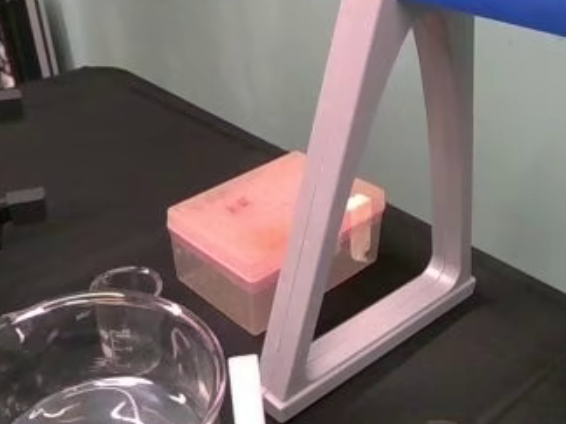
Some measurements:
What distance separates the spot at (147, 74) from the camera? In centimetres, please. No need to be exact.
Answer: 136 centimetres
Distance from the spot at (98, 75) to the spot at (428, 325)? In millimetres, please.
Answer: 511 millimetres
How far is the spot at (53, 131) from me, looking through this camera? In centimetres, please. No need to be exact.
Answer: 65 centimetres
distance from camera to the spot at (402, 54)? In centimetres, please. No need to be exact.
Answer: 83 centimetres
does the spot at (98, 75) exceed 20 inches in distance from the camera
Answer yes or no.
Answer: Yes
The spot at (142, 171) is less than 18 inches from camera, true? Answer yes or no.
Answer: No
